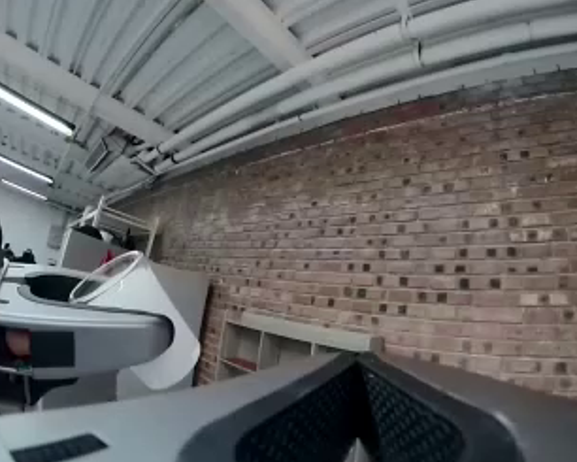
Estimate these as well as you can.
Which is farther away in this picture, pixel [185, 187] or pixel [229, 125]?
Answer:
Pixel [185, 187].
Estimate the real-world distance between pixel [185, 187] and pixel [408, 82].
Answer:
2.30m.
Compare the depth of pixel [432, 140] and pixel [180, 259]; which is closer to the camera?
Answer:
Pixel [432, 140].
